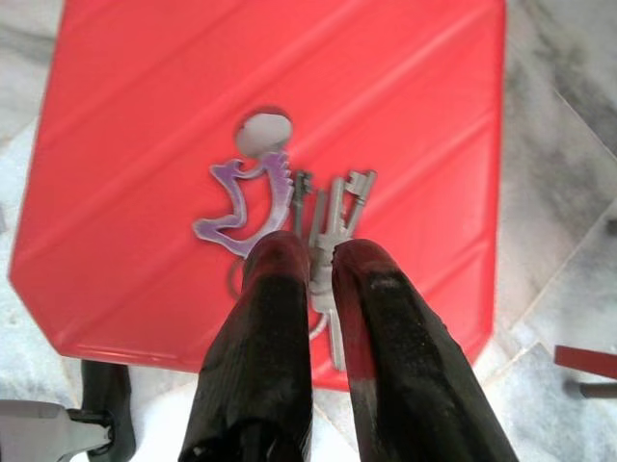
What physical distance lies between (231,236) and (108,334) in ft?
0.272

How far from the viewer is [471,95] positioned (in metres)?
0.211

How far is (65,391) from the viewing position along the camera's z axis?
62.6 centimetres

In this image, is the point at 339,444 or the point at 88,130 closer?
the point at 88,130

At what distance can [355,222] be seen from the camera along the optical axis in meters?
0.199

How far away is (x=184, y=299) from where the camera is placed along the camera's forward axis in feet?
0.660

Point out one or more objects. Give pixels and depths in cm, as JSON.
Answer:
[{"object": "keys", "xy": [332, 217], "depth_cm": 19.9}, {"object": "purple charm", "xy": [245, 202], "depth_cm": 20.4}, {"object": "red stool", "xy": [145, 144], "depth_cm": 21.5}]

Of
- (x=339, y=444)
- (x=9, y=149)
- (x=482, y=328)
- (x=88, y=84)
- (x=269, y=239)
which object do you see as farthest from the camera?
(x=9, y=149)

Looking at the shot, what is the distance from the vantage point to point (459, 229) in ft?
0.659

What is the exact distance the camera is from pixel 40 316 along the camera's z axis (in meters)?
0.206

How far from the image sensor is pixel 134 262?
206 mm

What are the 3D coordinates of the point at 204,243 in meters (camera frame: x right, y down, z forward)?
(-0.054, 0.009, 0.203)

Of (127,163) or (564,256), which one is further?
(564,256)

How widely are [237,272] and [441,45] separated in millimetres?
167

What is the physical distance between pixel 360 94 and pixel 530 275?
1.829 feet

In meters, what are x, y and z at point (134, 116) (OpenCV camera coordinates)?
(-0.098, -0.062, 0.219)

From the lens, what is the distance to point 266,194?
0.206 m

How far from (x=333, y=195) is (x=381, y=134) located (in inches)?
1.69
